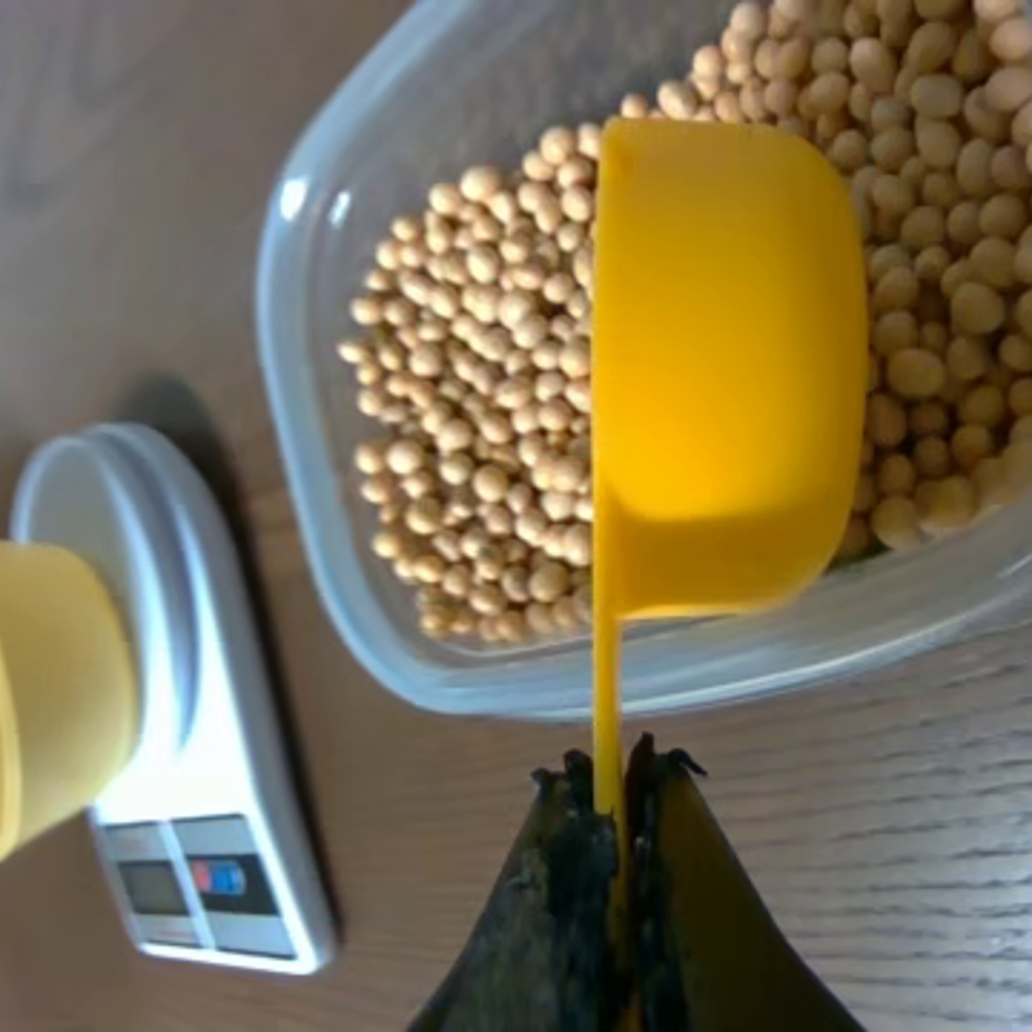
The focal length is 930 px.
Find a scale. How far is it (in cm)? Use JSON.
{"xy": [193, 815], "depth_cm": 35.3}
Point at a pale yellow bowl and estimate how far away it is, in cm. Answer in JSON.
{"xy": [15, 660], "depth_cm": 29.6}
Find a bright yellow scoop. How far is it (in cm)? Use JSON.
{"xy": [729, 276], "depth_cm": 9.8}
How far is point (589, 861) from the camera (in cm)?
7.8
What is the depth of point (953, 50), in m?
0.132
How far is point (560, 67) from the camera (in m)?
0.160
